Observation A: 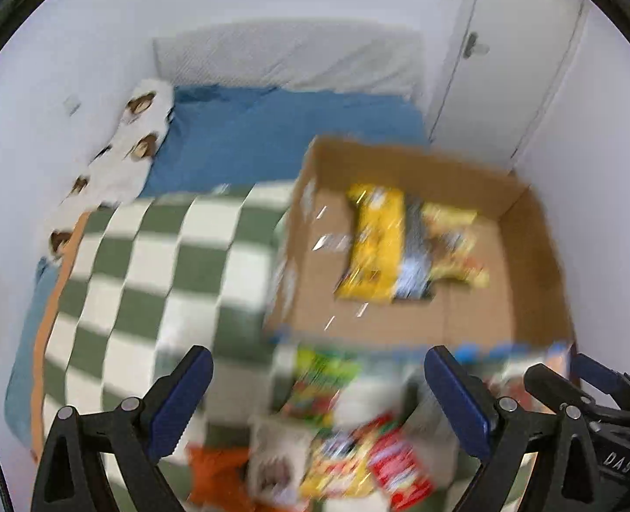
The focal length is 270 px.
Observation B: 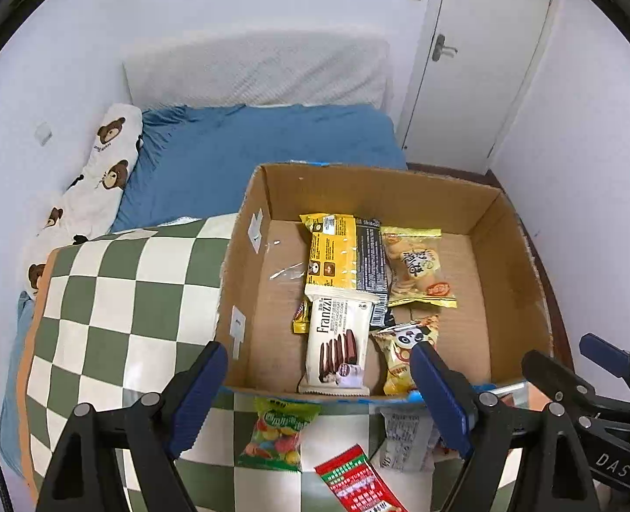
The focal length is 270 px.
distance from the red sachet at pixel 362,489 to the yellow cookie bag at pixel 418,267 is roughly 274 millimeters
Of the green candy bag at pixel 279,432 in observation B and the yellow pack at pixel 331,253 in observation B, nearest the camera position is the green candy bag.
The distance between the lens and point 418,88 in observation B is 1321 millimeters.
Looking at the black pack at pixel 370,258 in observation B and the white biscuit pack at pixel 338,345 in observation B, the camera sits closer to the white biscuit pack.
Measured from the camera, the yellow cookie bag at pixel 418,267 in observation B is 307 millimeters away.
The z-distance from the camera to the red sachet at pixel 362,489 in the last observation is 211 millimeters.
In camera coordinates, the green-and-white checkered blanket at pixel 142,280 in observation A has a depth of 312 millimeters.
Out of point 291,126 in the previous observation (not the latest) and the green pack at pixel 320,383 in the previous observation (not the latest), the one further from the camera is point 291,126 in the previous observation (not the latest).
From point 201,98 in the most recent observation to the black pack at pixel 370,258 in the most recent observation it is 1468 millimeters.
